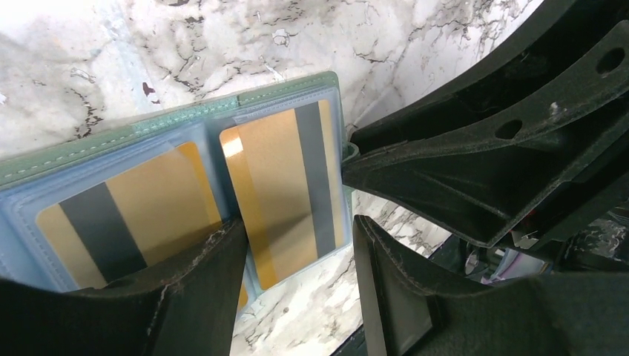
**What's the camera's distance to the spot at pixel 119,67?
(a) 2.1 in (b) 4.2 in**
(b) 4.2 in

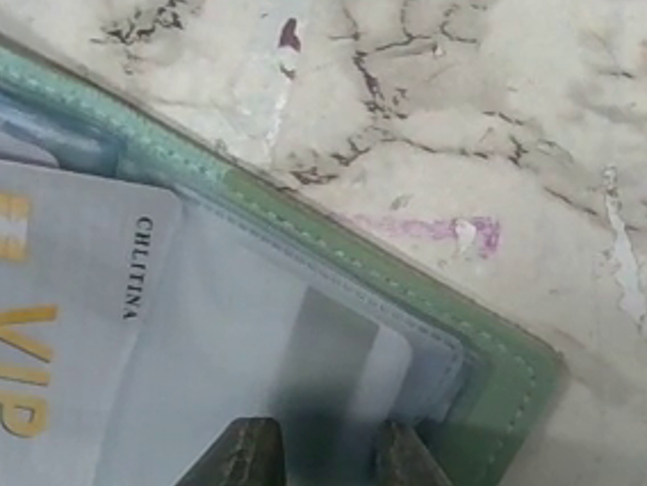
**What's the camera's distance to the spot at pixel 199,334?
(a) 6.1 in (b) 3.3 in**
(a) 6.1 in

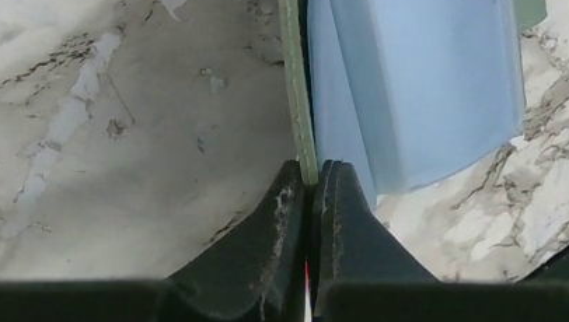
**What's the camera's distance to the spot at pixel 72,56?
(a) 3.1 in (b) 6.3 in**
(b) 6.3 in

